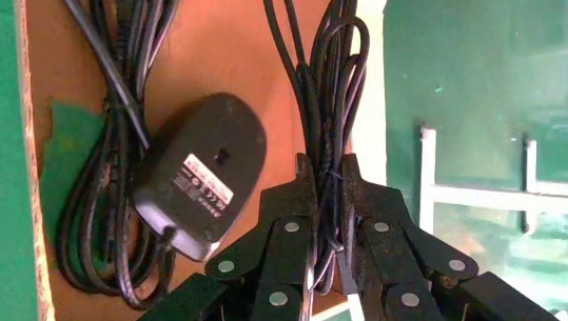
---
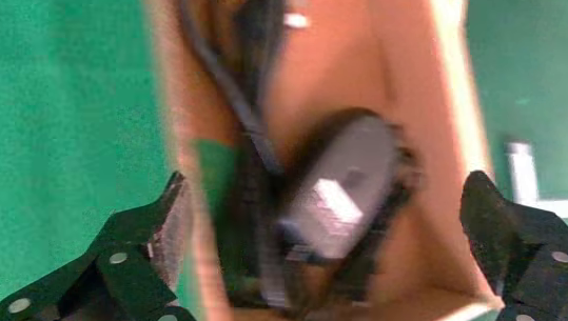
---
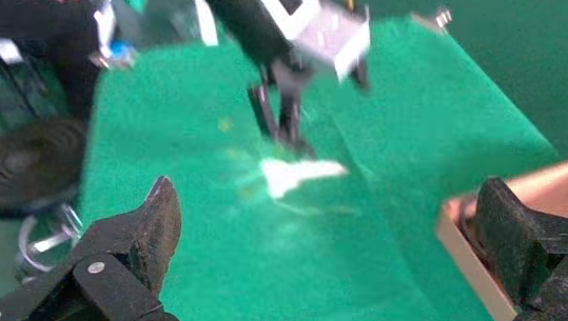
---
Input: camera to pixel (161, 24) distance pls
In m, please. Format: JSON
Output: {"value_m": 2.310}
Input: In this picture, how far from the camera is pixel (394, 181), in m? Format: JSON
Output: {"value_m": 0.533}
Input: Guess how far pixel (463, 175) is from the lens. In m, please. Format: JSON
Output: {"value_m": 0.536}
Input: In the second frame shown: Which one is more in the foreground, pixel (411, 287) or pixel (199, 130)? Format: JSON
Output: {"value": "pixel (199, 130)"}
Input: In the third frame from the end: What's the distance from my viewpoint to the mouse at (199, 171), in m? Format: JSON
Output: {"value_m": 0.244}
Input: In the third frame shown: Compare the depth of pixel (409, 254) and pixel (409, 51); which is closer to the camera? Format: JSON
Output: {"value": "pixel (409, 254)"}
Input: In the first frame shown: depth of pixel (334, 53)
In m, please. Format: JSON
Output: {"value_m": 0.145}
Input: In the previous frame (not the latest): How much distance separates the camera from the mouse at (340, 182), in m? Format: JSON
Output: {"value_m": 0.269}
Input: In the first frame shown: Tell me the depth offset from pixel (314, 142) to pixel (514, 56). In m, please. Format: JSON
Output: {"value_m": 1.777}
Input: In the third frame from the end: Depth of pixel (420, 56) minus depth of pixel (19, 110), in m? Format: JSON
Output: {"value_m": 1.286}
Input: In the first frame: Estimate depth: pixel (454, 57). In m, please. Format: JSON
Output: {"value_m": 1.627}
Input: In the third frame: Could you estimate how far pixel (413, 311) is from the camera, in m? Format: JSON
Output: {"value_m": 0.420}
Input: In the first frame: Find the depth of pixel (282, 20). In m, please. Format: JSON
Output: {"value_m": 0.312}
